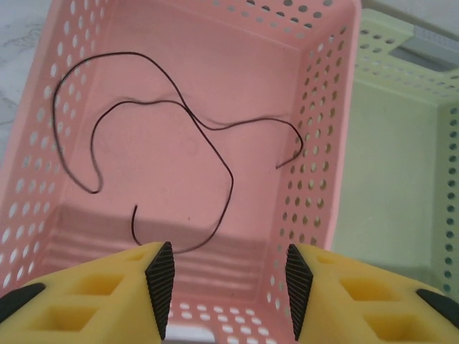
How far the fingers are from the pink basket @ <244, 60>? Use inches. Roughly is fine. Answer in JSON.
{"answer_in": 9}
